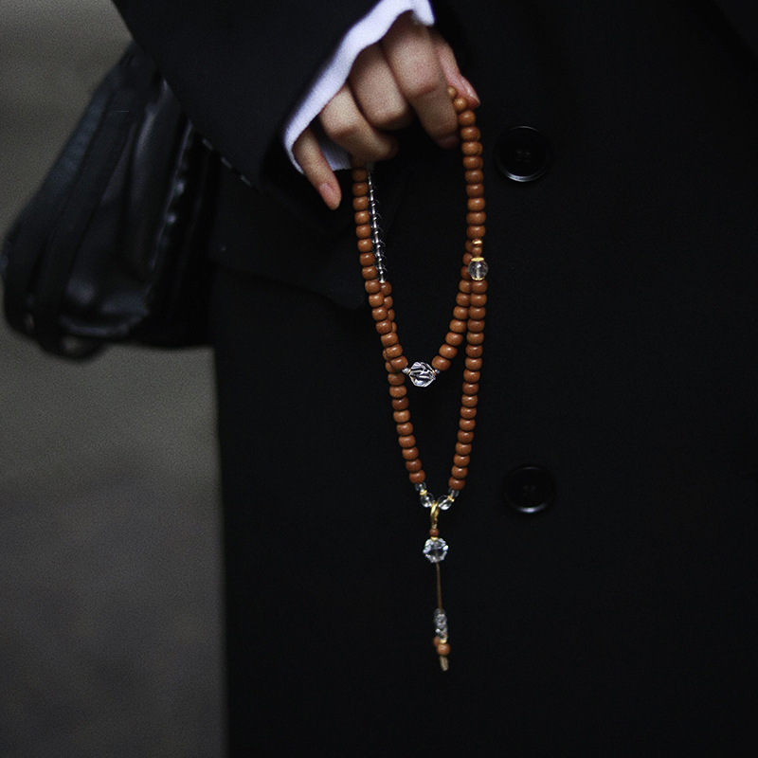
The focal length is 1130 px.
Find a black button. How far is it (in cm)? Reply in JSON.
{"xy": [522, 153], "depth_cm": 53.8}
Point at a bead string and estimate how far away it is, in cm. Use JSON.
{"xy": [452, 343], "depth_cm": 55.9}
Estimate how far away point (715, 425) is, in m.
0.56
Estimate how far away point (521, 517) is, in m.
0.59
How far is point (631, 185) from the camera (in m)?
0.54
